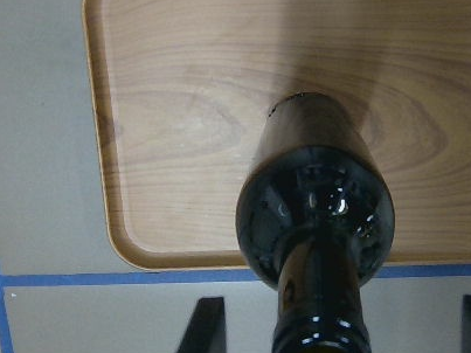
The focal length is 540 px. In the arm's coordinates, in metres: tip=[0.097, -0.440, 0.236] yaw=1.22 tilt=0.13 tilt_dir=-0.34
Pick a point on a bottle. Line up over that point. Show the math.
Bottle: pixel (316, 221)
Spot straight below the gripper: (341, 321)
Gap right in the picture ~ -0.006 m
Gap up in the picture ~ 0.007 m
Picture right, in the arm's axes = (cos(yaw), sin(yaw)) = (cos(1.22), sin(1.22)) = (0.344, 0.939)
Picture up, in the arm's axes = (-sin(yaw), cos(yaw)) = (-0.939, 0.344)
Move = gap right * picture right + gap up * picture up = -0.006 * (0.344, 0.939) + 0.007 * (-0.939, 0.344) = (-0.009, -0.003) m
New position = tip + move = (0.097, -0.440) + (-0.009, -0.003) = (0.088, -0.443) m
Distance to move = sqrt((-0.009)**2 + (-0.003)**2) = 0.009 m
Already lined up (within 0.02 m)? 0.009 < 0.02, so yes
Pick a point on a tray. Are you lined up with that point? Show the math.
Tray: pixel (422, 46)
Spot straight below the gripper: (341, 321)
Gap right in the picture ~ 0.075 m
Gap up in the picture ~ 0.058 m
Picture right, in the arm's axes = (cos(yaw), sin(yaw)) = (cos(1.22), sin(1.22)) = (0.344, 0.939)
Picture up, in the arm's axes = (-sin(yaw), cos(yaw)) = (-0.939, 0.344)
Move = gap right * picture right + gap up * picture up = 0.075 * (0.344, 0.939) + 0.058 * (-0.939, 0.344) = (-0.029, 0.090) m
New position = tip + move = (0.097, -0.440) + (-0.029, 0.090) = (0.068, -0.350) m
Distance to move = sqrt((-0.029)**2 + 0.090**2) = 0.095 m
Lined up (within 0.02 m)? 0.095 >= 0.02, so no
